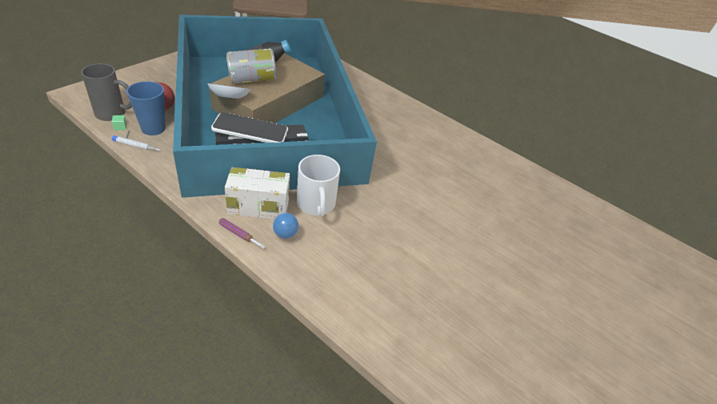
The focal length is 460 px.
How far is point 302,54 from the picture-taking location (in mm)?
1414

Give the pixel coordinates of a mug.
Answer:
(318, 189)

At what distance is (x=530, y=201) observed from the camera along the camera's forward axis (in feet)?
3.528

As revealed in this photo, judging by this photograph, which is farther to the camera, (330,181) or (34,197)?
(34,197)

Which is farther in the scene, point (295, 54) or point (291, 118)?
point (295, 54)

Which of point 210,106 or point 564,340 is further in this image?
point 210,106

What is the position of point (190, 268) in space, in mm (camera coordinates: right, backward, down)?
(-699, -1908, 277)

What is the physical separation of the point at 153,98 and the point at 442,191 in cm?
67.1

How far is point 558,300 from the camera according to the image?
876 millimetres

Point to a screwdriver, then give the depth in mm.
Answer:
(238, 232), 876 mm

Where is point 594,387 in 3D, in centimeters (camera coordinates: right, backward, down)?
(38.9, -75.7, 30.5)

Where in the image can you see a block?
(119, 123)

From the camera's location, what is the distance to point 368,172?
101.8 centimetres

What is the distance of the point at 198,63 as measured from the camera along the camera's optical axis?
131.5 centimetres

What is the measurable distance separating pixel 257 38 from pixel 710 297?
128.3 cm

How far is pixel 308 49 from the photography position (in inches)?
55.45

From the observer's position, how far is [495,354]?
0.776 metres

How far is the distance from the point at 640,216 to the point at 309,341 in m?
1.973

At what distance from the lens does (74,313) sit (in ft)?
5.587

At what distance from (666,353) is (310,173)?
0.749 meters

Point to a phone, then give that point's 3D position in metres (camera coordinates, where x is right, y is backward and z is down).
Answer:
[249,128], at (-0.234, -0.984, -0.157)
